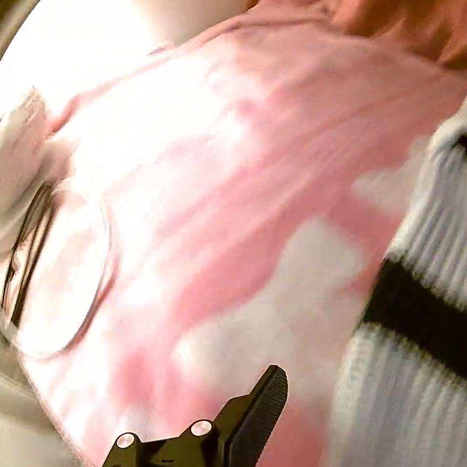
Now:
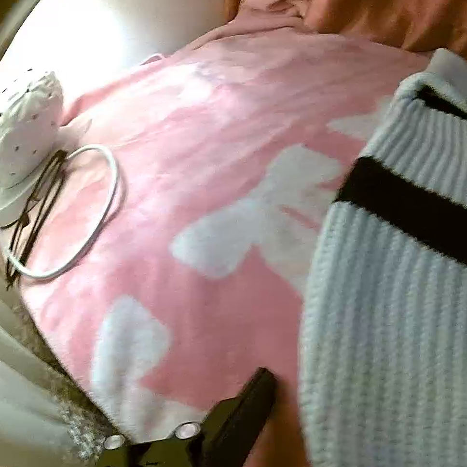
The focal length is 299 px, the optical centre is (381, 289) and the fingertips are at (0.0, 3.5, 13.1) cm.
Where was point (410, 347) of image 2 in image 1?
out of view
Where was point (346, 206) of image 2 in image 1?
[372, 338]
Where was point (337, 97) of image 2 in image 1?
[364, 137]
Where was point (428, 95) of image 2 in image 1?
out of view
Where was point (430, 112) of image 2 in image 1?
out of view
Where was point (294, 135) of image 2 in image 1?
[313, 200]
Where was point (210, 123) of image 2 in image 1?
[215, 166]
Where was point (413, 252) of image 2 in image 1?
[435, 386]
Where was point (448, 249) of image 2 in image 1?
out of view
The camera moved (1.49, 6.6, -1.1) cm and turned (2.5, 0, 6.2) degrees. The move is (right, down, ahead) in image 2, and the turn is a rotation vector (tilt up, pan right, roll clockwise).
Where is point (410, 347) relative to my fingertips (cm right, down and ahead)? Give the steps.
Match in image 1: out of view, so can't triangulate
Estimated depth ≈ 12.3 cm
Right of the camera = (x - centre x) × depth / focal length = (410 - 381) × 12.3 / 299 = 1.2 cm
Down from the camera = (y - centre y) × depth / focal length = (347 - 289) × 12.3 / 299 = 2.4 cm
Offset = (right, down, depth) - fingertips = (1.2, 2.4, 12.3) - (0.0, 3.5, 13.1) = (1.2, -1.1, -0.8) cm
Between the fingers? maybe
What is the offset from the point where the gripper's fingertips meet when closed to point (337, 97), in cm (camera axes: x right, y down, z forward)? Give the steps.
Match in image 1: (364, 137)
Lens distortion: too large to triangulate
Estimated depth ≈ 22.8 cm
Right of the camera ≈ -3.9 cm
Down from the camera ≈ -17.3 cm
Offset = (right, down, depth) - fingertips = (-3.9, -17.3, 22.8) - (0.0, 3.5, 13.1) = (-3.9, -20.8, 9.7) cm
Between the fingers? no
